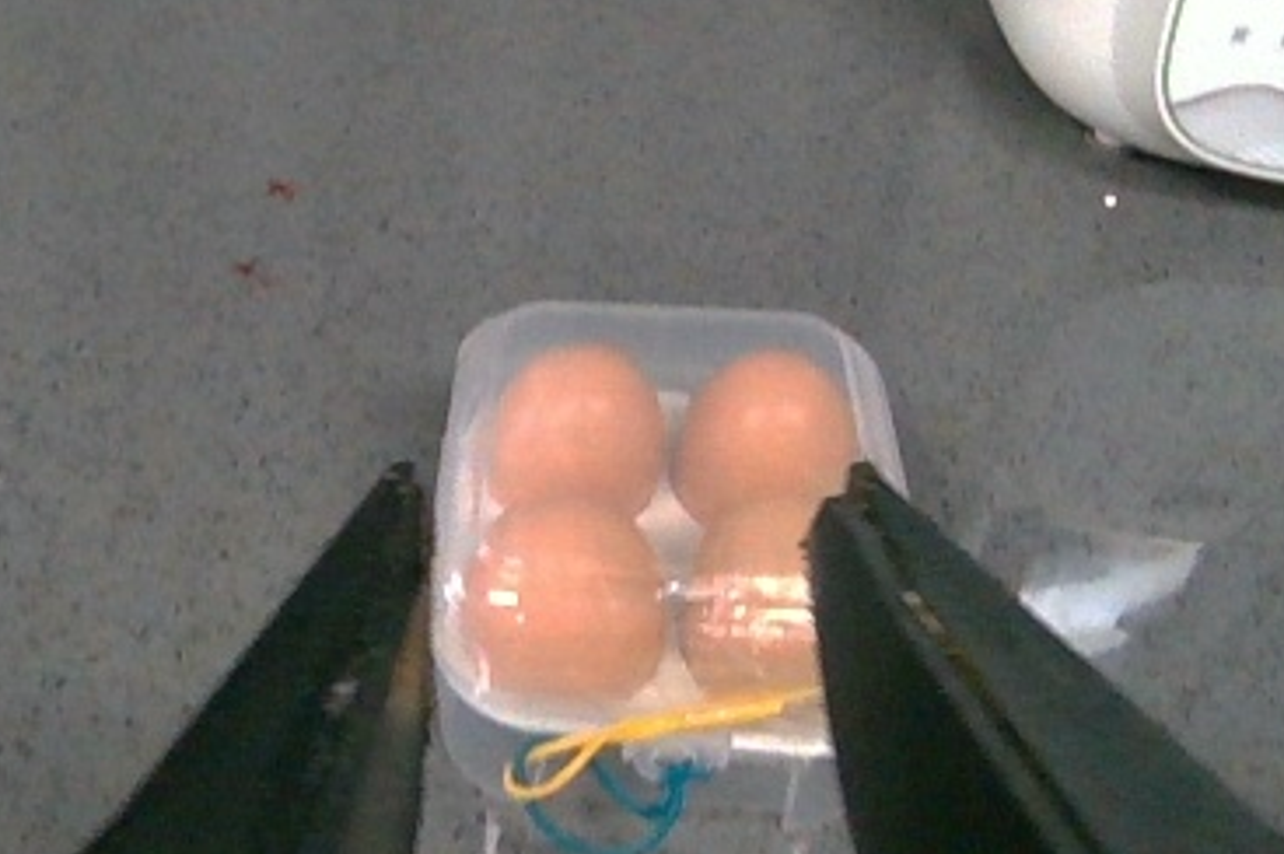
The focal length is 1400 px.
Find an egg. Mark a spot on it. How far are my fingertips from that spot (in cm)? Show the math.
Where the fingertips would meet: pixel (610, 515), depth ≈ 10.2 cm
Egg: pixel (764, 435), depth ≈ 30.5 cm
Ahead = object depth − fingertip depth = 30.5 − 10.2 = 20.3 cm
Right of the fingertips ≈ 5.1 cm
Down from the fingertips ≈ 2.6 cm
Total distance = √(ahead² + right² + down²) = √(20.3² + 5.1² + 2.6²) = 21.1 cm
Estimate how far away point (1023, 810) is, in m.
0.068
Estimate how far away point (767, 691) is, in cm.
27.2
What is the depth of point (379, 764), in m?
0.078
